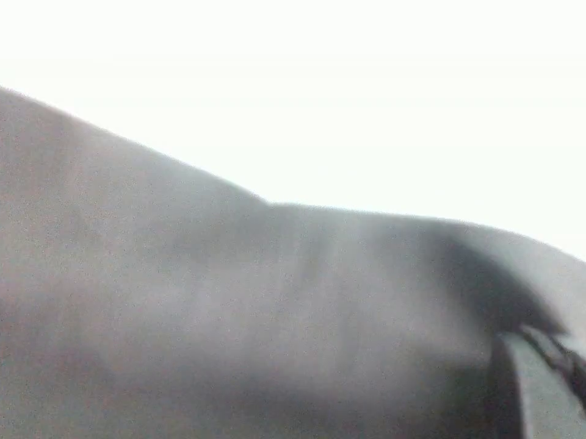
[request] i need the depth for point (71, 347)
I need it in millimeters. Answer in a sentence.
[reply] The distance from the camera to point (71, 347) comes out to 172 millimeters.
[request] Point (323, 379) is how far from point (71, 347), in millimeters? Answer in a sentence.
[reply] Taking depth into account, point (71, 347) and point (323, 379) are 77 millimeters apart.
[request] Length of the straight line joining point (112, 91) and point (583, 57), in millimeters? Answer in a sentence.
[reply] The distance of point (112, 91) from point (583, 57) is about 164 millimeters.
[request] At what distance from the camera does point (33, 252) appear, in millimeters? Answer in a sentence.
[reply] Point (33, 252) sits 184 millimeters from the camera.
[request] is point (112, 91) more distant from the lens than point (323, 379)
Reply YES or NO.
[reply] YES.
